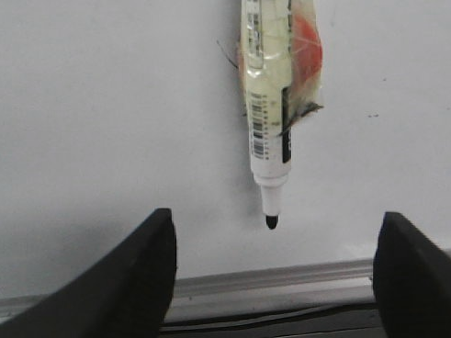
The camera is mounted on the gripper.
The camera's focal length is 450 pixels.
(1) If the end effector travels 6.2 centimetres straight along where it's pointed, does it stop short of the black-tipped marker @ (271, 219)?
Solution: no
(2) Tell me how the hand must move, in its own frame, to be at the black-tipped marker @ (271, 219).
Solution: 0.1 centimetres to the left, then 2.4 centimetres down, then 4.6 centimetres forward
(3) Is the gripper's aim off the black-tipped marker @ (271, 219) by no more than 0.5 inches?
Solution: no
